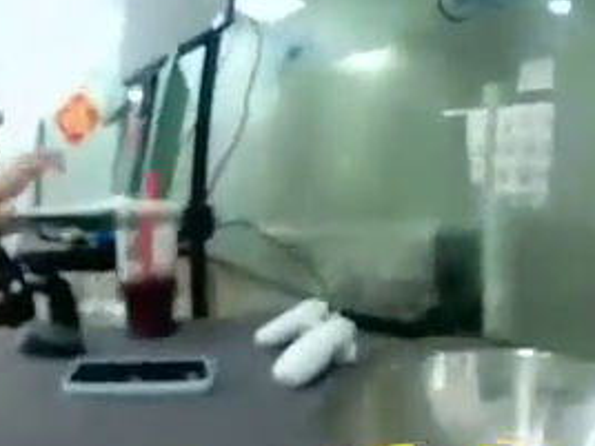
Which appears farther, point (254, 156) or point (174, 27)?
point (254, 156)

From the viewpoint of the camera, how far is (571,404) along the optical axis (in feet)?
0.78

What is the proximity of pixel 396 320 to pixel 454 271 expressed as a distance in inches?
5.85

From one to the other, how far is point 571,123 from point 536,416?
445mm

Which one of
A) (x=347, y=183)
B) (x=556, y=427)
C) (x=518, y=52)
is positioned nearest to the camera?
(x=556, y=427)

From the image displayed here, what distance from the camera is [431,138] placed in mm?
765

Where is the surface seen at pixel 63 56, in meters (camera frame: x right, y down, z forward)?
(-2.002, -1.296, 3.312)

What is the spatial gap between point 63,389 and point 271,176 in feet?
2.90

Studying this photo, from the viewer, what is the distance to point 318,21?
1.07 m

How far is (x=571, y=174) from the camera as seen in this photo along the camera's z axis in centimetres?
53.9

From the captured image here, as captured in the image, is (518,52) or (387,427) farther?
(518,52)

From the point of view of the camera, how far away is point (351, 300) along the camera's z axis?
0.97 m

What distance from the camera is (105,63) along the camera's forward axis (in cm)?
355.8

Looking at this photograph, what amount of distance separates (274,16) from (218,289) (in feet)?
2.87

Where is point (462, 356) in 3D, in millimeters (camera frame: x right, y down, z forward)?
(107, 89, 287)

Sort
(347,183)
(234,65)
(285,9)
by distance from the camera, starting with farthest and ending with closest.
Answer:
(234,65) → (285,9) → (347,183)

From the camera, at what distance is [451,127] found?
2.370 feet

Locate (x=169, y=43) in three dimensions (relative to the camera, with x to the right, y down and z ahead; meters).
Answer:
(-0.258, -0.327, 0.816)

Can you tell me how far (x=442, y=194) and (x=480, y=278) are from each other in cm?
15.6

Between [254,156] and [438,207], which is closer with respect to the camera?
[438,207]

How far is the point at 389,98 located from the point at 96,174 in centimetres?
340.8

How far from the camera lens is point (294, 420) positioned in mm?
394

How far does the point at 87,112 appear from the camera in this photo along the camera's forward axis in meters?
3.68
